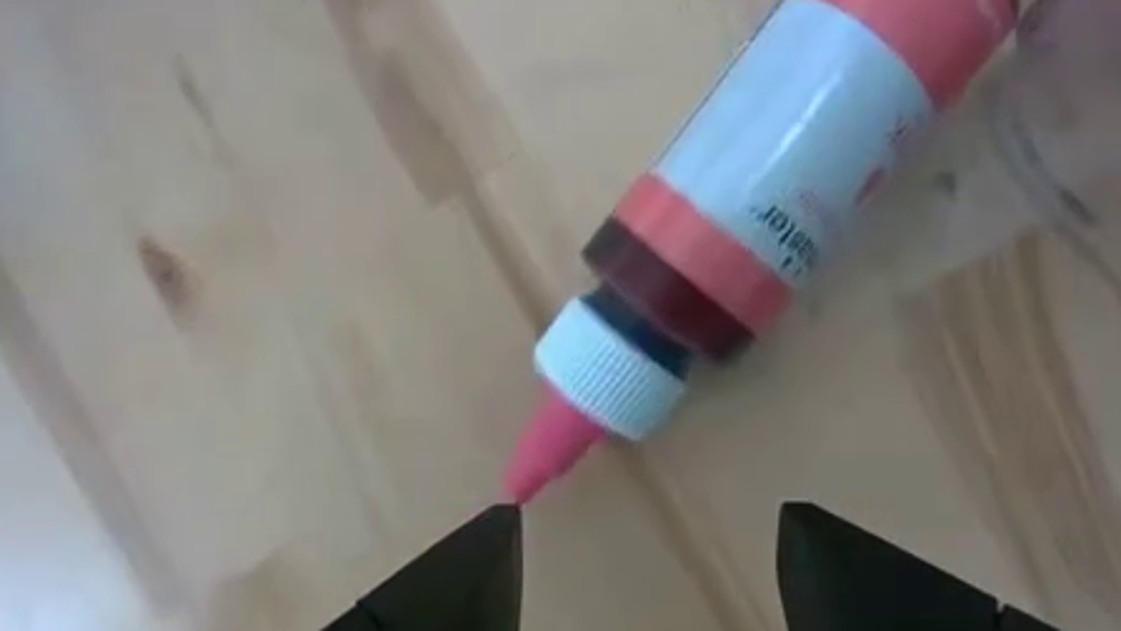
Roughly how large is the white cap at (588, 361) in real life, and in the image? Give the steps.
Physical span: about 2.3 cm
Edge pixels: (548, 330), (662, 420)
Span in the image = sqrt((662 - 548)^2 + (420 - 330)^2) = 145 px
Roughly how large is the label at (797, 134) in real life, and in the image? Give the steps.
Physical span: about 3.3 cm
Edge pixels: (726, 230), (873, 34)
Span in the image = sqrt((873 - 726)^2 + (230 - 34)^2) = 245 px
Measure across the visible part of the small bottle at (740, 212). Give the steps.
Physical span: about 2.8 cm
Edge pixels: (665, 153), (812, 270)
Span in the image = sqrt((812 - 665)^2 + (270 - 153)^2) = 188 px
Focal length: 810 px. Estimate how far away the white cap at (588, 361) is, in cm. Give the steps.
Distance = focal length * physical span / span in the image = 810 * 2.3 / 145 = 12.8 cm
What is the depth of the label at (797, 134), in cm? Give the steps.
Distance = focal length * physical span / span in the image = 810 * 3.3 / 245 = 10.9 cm
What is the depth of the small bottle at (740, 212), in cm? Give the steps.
Distance = focal length * physical span / span in the image = 810 * 2.8 / 188 = 12.1 cm
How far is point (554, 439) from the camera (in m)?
0.13
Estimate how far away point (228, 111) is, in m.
0.16
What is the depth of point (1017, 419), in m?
0.14
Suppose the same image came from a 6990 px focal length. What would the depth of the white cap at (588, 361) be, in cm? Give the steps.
Distance = focal length * physical span / span in the image = 6990 * 2.3 / 145 = 110.9 cm
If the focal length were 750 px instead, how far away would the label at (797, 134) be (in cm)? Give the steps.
Distance = focal length * physical span / span in the image = 750 * 3.3 / 245 = 10.1 cm
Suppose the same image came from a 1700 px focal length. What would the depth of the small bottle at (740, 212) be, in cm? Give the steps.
Distance = focal length * physical span / span in the image = 1700 * 2.8 / 188 = 25.3 cm
